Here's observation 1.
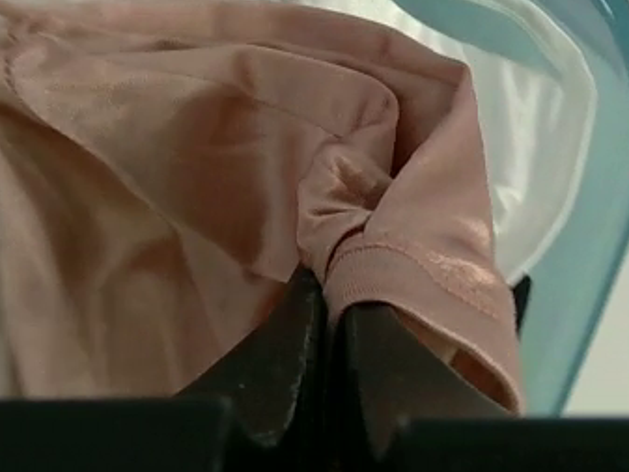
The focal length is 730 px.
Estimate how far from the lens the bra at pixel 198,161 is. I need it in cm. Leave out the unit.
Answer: 15.5
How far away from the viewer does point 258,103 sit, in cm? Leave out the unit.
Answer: 15.4
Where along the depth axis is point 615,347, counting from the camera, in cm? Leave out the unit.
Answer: 36.9
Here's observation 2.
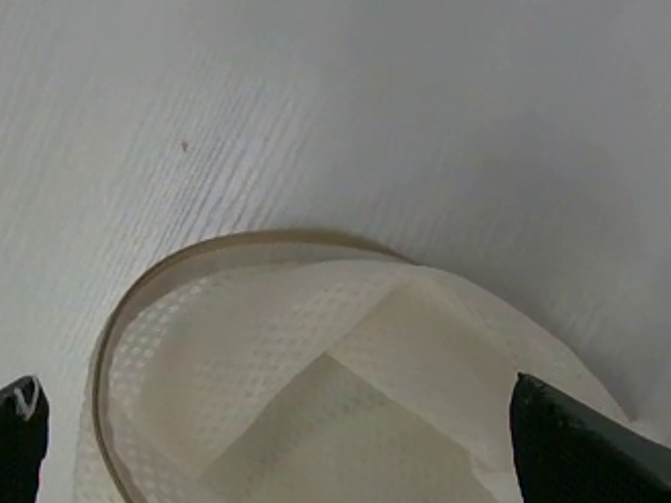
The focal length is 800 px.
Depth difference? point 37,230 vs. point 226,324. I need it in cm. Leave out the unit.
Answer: 4.7
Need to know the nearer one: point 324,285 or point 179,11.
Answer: point 324,285
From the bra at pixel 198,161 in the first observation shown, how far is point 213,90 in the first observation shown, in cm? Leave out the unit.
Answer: 1.5
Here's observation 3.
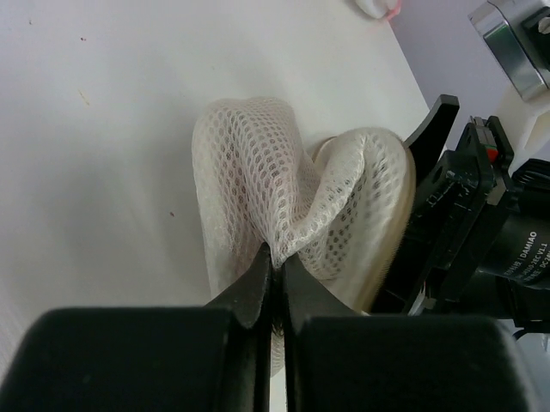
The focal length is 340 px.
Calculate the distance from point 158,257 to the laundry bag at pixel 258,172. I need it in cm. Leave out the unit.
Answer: 12.4
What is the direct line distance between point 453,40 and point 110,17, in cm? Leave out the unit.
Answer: 59.5
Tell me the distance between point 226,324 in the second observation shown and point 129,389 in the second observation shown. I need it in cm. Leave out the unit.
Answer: 3.8
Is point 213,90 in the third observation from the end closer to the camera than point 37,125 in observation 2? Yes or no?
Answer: Yes
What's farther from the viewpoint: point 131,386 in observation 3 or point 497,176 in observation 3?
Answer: point 497,176 in observation 3
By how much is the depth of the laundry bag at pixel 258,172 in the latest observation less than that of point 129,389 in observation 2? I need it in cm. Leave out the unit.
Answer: 11.7
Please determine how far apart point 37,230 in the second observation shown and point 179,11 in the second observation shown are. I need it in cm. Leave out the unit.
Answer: 10.1
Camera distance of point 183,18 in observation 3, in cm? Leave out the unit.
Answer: 29.7
